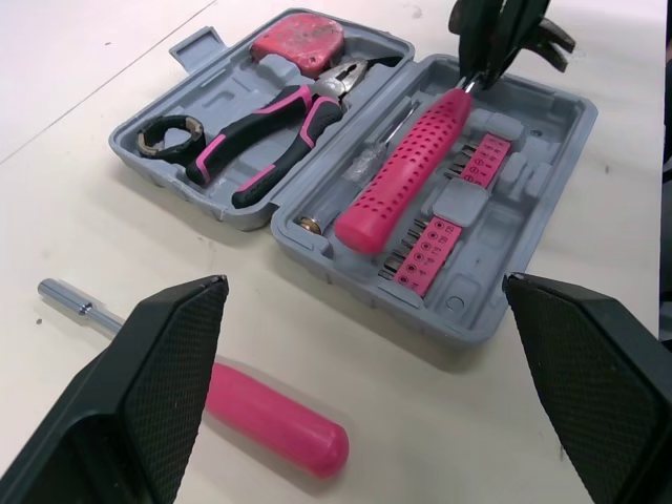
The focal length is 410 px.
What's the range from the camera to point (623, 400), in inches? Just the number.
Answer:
2.4
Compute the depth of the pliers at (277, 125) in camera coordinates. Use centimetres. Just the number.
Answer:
27.1
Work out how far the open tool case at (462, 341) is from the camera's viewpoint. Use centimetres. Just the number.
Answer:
17.4
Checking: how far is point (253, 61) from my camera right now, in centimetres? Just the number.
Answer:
32.0
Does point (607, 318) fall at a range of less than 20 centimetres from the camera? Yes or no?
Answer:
yes
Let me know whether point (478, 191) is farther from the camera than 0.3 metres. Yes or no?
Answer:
no
